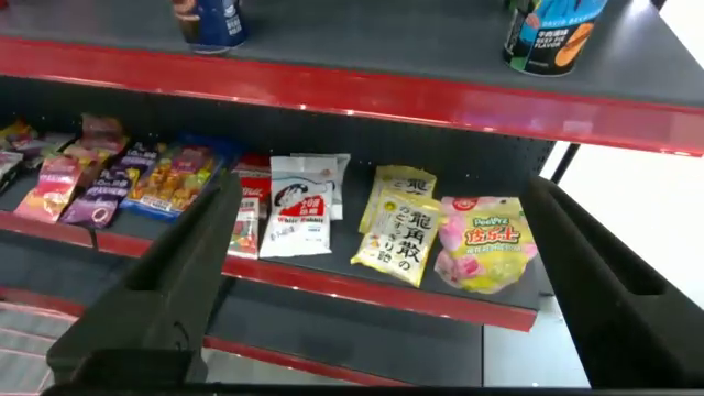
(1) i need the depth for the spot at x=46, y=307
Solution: The range from the camera to the spot at x=46, y=307 is 106.0 centimetres.
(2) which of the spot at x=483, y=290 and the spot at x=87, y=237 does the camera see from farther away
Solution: Of the spot at x=483, y=290 and the spot at x=87, y=237, the camera is farther from the spot at x=87, y=237.
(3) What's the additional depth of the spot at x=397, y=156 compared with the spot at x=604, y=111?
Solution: The depth gap between the spot at x=604, y=111 and the farther spot at x=397, y=156 is 50.4 centimetres.
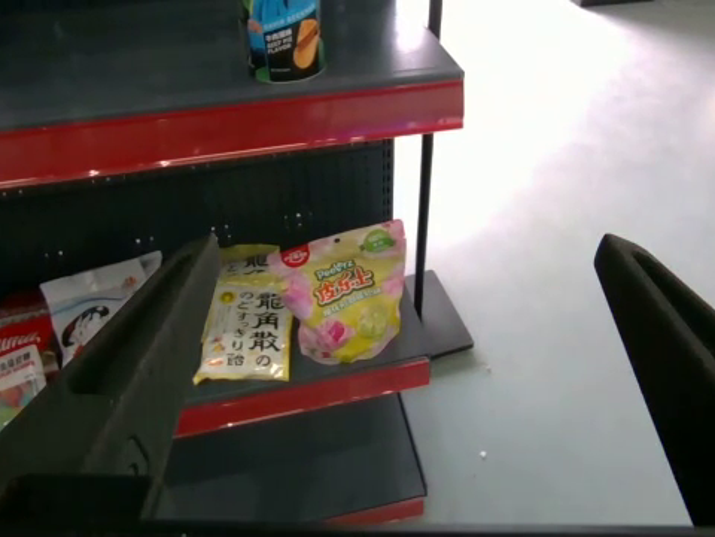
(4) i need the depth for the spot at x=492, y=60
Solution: The range from the camera to the spot at x=492, y=60 is 273.7 centimetres.
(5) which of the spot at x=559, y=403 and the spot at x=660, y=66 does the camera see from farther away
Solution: Of the spot at x=559, y=403 and the spot at x=660, y=66, the camera is farther from the spot at x=660, y=66.
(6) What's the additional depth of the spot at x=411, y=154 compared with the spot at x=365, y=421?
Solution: The depth gap between the spot at x=365, y=421 and the farther spot at x=411, y=154 is 103.9 centimetres.
